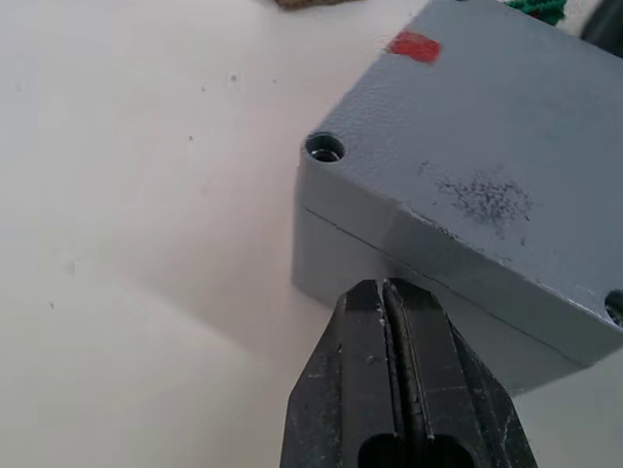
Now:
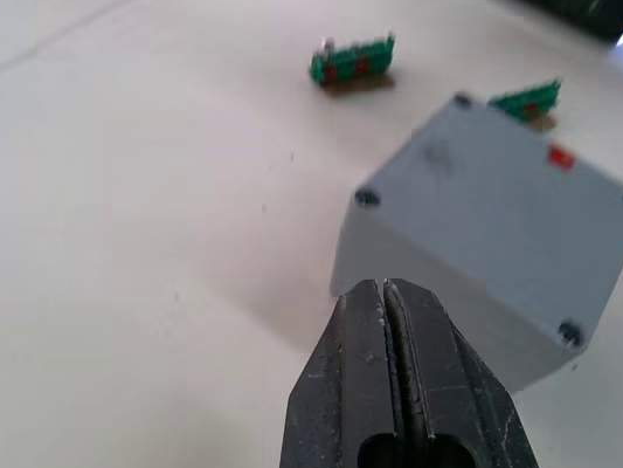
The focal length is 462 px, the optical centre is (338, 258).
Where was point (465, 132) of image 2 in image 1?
[444, 15]
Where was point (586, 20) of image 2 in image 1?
out of view
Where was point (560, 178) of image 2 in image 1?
[579, 73]
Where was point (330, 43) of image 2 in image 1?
out of view
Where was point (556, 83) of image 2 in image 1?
out of view
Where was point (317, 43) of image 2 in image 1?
out of view
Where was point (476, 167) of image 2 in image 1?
[458, 59]
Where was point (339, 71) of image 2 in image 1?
out of view
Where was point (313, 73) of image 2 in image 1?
out of view
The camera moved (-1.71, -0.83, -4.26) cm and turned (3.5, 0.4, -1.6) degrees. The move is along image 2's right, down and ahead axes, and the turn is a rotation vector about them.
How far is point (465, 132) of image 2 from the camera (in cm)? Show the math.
Same point in image 1: (444, 15)
Lens distortion: small
Without the rotation = (444, 15) rotated by (-3.5, -0.4, 1.6) degrees = (444, 53)
Parallax in y = 53 - 132 = -79 px
Pixels from centre = 53 - 258 = -205 px
Depth = (focal length · move down - pixels from centre · move ahead) / parallax = (462 · (-0.83) - (-205) · (-4.26)) / (-79) = (-383.46 - 873.3) / (-79) = -1256.76 / (-79) = 15.9 cm
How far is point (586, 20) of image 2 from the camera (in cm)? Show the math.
Same point in image 1: out of view, so can't triangulate
Depth by eye ≈ 30.3 cm
